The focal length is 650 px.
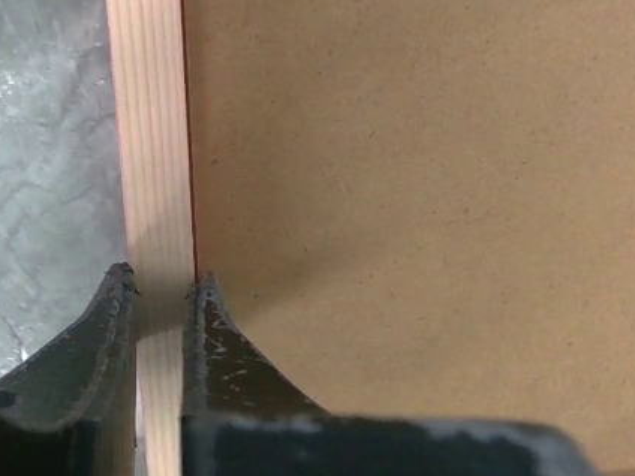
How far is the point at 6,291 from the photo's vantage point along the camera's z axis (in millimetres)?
151

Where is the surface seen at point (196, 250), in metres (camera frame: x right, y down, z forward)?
(-0.028, 0.003, 0.149)

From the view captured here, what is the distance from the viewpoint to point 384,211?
0.157 metres

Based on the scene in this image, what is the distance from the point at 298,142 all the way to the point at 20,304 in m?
0.080

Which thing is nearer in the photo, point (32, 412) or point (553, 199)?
point (32, 412)

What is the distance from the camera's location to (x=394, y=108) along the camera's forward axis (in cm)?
14.8

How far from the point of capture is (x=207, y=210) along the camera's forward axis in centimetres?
14.8

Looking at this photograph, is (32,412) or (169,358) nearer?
(32,412)

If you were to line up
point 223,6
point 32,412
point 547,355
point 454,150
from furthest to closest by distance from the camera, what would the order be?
point 547,355
point 454,150
point 223,6
point 32,412

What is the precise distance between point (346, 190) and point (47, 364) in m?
0.086

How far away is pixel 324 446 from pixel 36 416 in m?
0.046

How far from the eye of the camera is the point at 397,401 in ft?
0.579

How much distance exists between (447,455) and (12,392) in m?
0.060

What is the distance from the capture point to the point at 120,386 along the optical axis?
0.092 m

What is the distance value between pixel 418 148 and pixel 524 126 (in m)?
0.024

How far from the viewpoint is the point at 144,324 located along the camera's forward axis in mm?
144

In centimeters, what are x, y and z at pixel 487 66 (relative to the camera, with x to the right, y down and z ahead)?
(3.6, -3.8, 14.9)

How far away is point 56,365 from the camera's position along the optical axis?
85mm

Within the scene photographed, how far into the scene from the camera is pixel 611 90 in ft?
0.515

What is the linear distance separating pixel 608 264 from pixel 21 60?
148 millimetres

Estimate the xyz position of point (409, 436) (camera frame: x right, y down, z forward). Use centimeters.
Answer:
(0.4, 1.0, 3.5)

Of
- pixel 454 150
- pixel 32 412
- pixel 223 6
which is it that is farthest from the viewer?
pixel 454 150

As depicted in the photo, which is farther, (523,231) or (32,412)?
(523,231)
